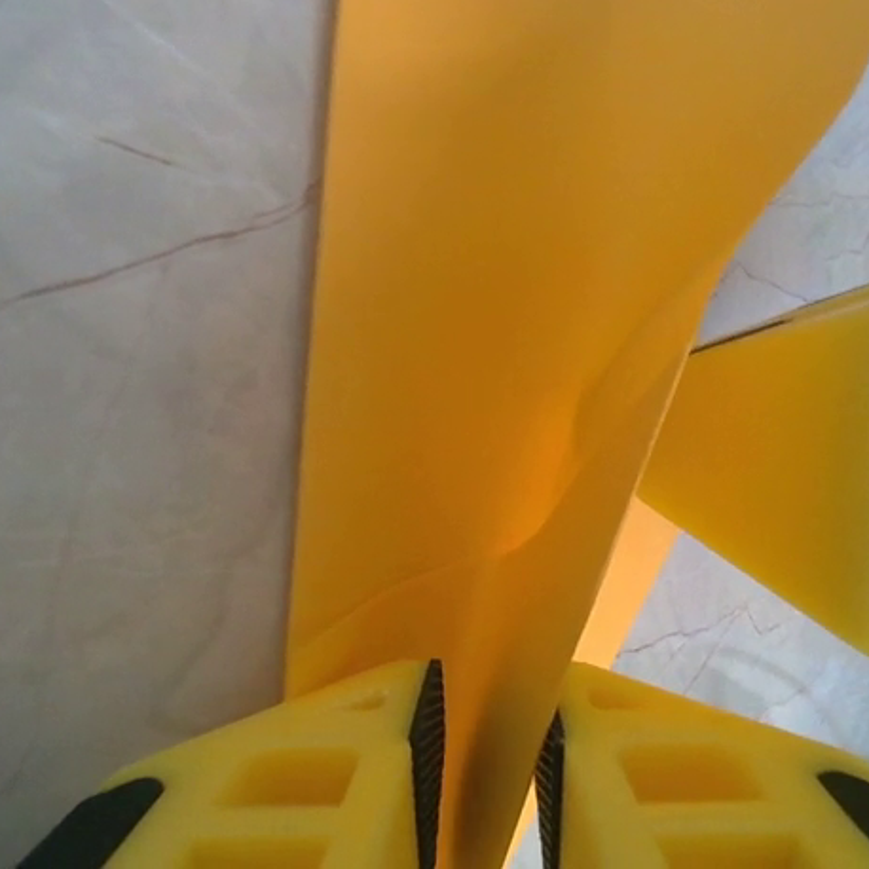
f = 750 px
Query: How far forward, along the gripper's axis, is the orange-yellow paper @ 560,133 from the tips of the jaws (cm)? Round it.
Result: Still 5 cm.
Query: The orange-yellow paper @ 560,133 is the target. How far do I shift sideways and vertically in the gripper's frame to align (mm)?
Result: It's 11 mm right and 62 mm up in the gripper's frame.
